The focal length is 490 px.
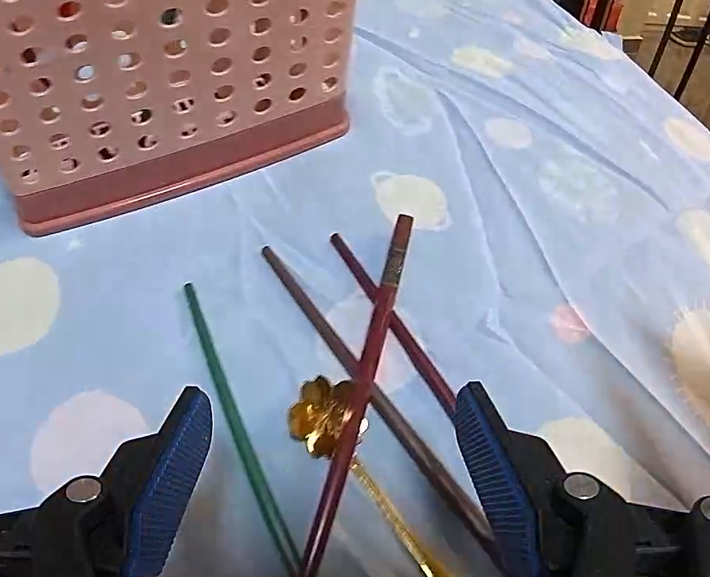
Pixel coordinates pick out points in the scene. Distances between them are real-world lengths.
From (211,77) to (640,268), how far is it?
0.222m

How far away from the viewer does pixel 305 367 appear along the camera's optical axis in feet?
0.577

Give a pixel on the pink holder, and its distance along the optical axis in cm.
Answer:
(139,63), 16.4 cm

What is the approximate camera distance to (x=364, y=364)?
0.177m

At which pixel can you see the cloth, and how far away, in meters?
(529, 79), 0.313 meters

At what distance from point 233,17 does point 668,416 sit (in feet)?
0.802

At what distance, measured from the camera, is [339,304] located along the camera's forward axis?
19.3cm

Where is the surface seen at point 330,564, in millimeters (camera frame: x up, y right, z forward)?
(-87, -7, 137)

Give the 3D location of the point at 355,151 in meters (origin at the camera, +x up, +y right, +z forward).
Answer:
(0.071, 0.000, 0.249)

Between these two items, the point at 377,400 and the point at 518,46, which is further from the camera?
the point at 518,46

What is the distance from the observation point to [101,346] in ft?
0.564

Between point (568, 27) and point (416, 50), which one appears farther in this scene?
point (568, 27)

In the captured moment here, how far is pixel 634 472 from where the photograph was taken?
0.159 m

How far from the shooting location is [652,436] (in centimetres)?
16.8

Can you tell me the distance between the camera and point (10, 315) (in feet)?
0.568

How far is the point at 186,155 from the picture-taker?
211mm

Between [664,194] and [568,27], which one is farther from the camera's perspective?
[568,27]

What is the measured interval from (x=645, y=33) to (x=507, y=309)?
2697 mm

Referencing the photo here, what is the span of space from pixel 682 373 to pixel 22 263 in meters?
0.307

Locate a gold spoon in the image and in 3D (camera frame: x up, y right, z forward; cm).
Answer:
[409, 527], at (-7.8, 1.9, 14.6)
